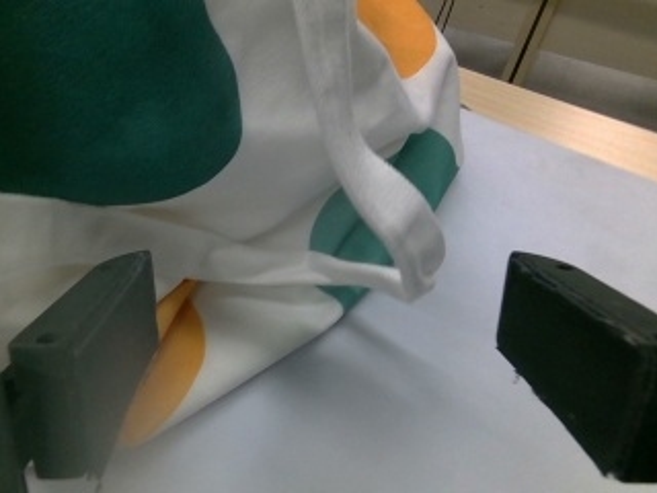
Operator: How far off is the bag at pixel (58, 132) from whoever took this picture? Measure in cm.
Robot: 12.7 centimetres, roughly.
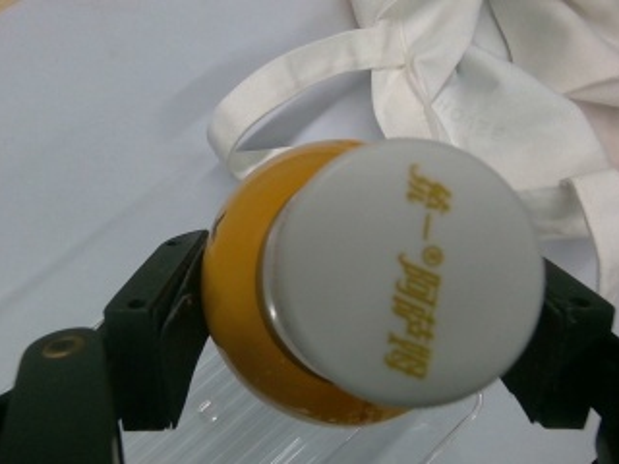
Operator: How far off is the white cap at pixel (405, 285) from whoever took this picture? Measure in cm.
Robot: 5.5 centimetres, roughly.
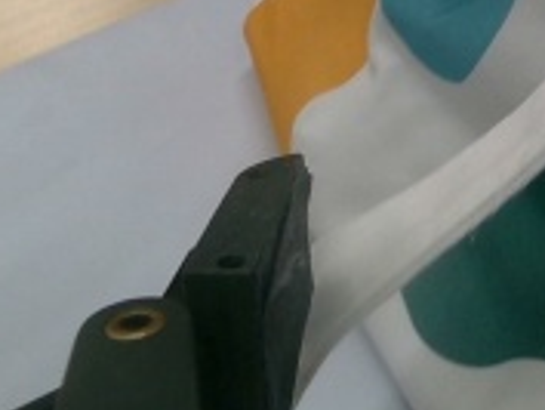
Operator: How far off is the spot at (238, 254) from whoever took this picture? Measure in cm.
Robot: 7.8 centimetres, roughly.
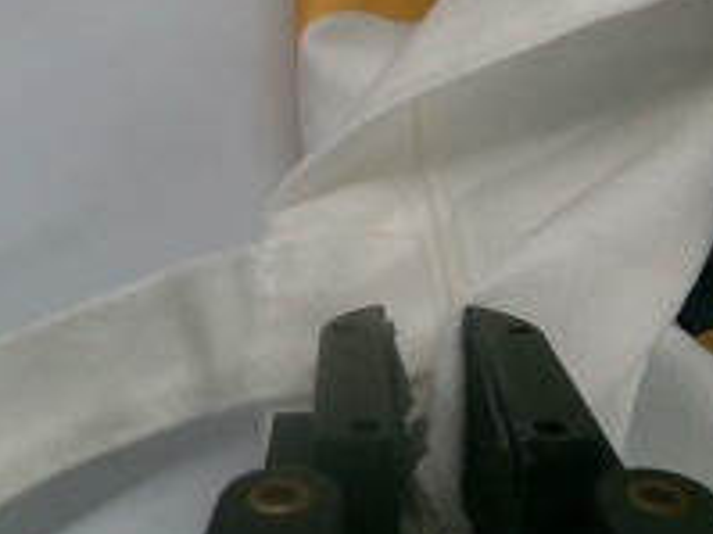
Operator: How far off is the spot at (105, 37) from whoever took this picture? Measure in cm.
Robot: 19.1 centimetres, roughly.
